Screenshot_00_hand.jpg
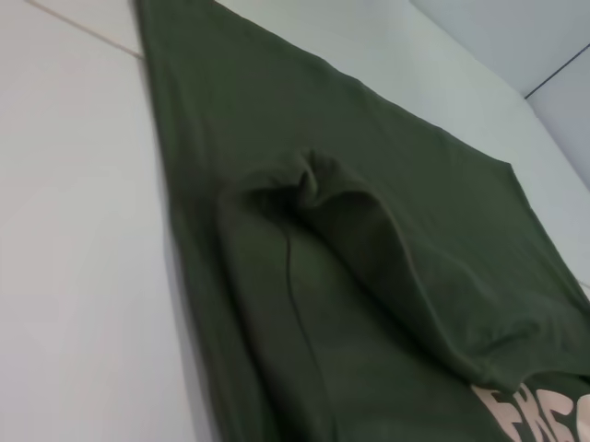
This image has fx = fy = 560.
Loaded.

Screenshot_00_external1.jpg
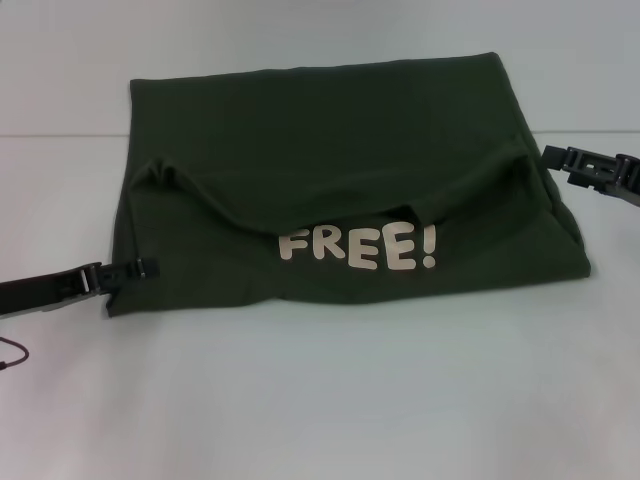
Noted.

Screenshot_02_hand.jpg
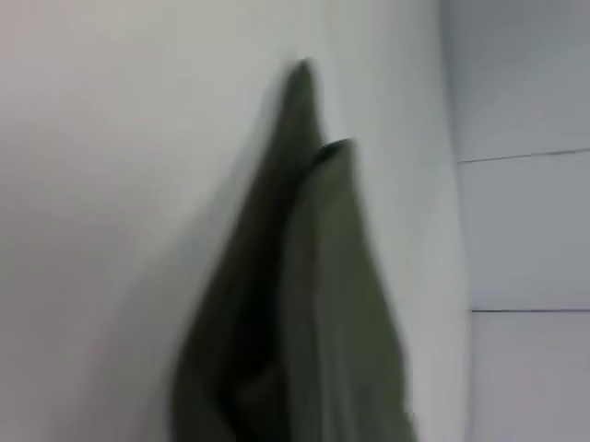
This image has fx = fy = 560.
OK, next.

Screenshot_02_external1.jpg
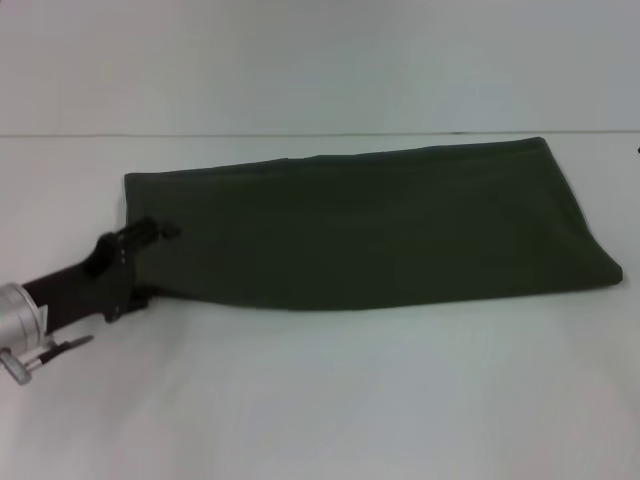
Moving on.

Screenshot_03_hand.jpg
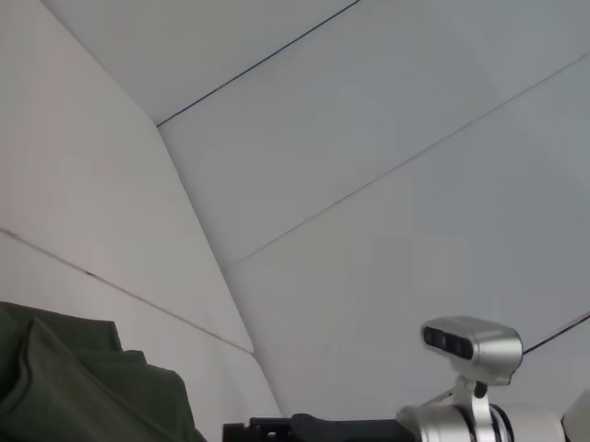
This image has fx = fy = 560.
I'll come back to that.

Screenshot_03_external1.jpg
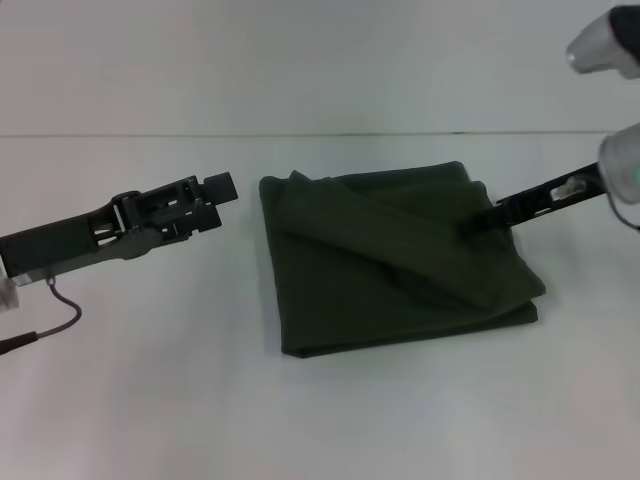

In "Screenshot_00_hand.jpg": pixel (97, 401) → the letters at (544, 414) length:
30.5 cm
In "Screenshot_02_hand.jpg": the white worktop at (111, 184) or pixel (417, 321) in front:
The white worktop at (111, 184)
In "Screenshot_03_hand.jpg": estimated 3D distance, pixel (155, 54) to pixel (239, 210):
33.8 cm
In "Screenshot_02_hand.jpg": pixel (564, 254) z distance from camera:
109.3 cm
